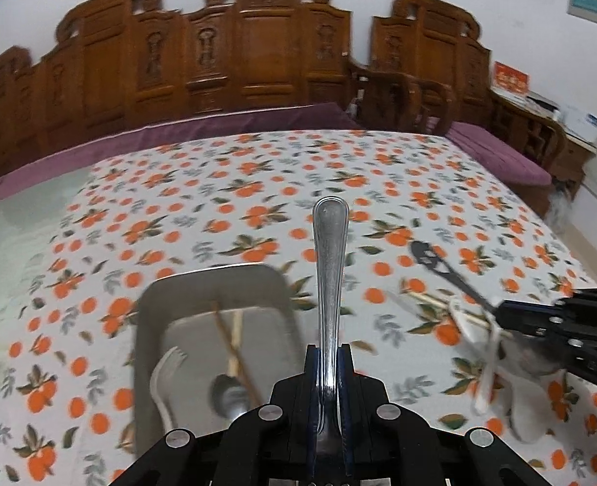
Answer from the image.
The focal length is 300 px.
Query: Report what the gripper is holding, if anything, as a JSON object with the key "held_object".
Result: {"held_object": "metal utensil"}
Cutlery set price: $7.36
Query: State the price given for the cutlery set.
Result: $7.36
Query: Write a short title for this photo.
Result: Sorting Utensils at the Table
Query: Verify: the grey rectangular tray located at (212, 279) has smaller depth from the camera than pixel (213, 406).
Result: nope
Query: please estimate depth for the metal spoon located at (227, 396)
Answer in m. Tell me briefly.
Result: In this image, the depth of the metal spoon located at (227, 396) is roughly 0.205m.
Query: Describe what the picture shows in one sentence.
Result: A black gripper holds up a shiny metal utensil over a table with an orange-patterned cloth, where a grey tray and other utensils lie, with carved wooden seating behind.
